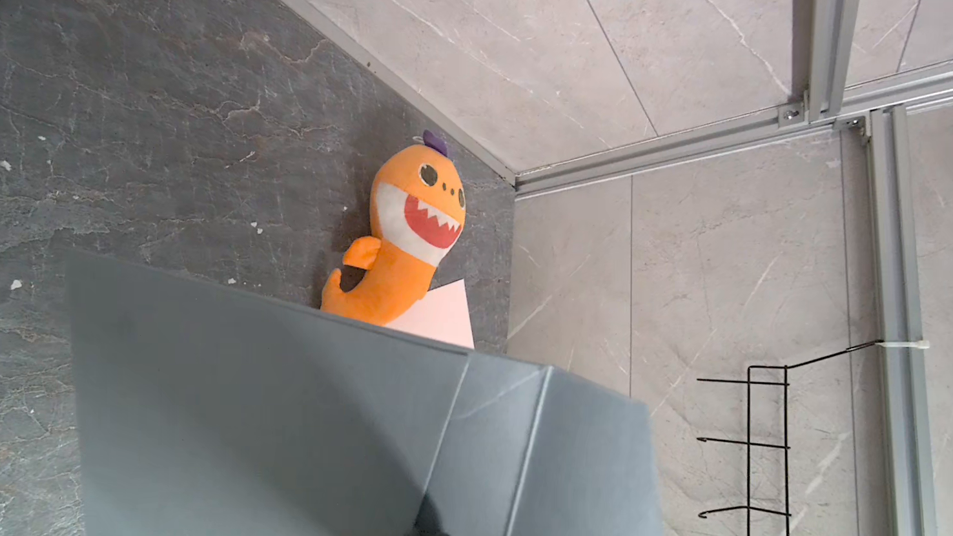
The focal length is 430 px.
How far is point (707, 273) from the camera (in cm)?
63.9
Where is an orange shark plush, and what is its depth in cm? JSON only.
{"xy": [416, 190], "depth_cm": 44.5}
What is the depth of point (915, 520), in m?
0.462
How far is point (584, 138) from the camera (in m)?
0.691
